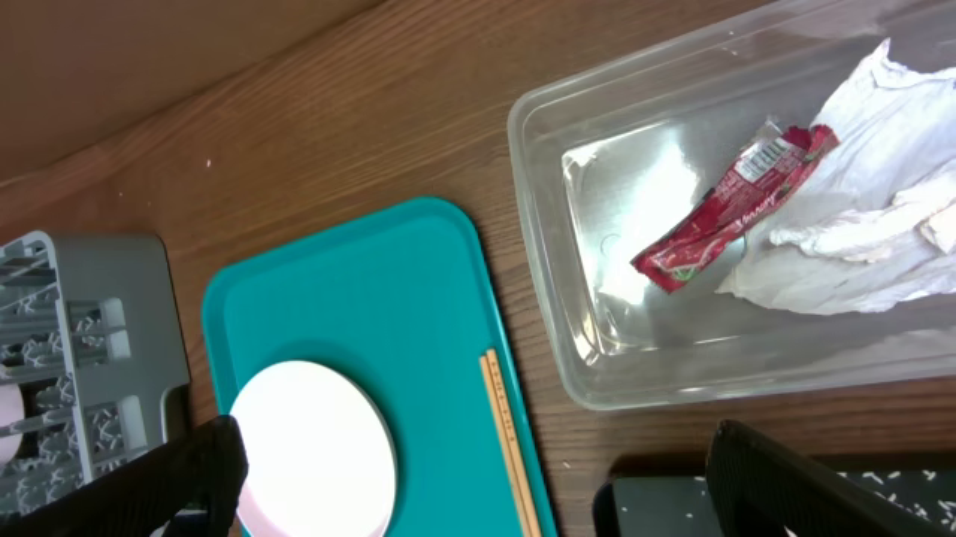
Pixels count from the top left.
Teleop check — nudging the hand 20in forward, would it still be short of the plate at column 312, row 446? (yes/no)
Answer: no
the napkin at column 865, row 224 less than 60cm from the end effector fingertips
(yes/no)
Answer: yes
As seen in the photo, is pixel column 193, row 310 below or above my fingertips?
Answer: above
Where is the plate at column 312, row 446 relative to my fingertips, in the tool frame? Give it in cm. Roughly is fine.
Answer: 15cm left, then 27cm down, then 27cm forward
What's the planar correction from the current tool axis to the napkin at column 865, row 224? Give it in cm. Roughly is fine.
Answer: 23cm right, then 2cm down
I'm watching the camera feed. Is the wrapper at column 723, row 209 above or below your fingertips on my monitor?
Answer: above
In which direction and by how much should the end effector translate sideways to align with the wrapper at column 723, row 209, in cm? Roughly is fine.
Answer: 16cm right
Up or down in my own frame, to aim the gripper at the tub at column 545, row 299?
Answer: down
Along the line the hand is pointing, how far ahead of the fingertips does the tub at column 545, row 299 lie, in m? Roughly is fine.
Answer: 0.17m
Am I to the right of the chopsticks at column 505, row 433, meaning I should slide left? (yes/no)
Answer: no
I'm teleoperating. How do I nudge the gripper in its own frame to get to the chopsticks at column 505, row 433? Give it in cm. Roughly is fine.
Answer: 2cm right, then 21cm down, then 22cm forward
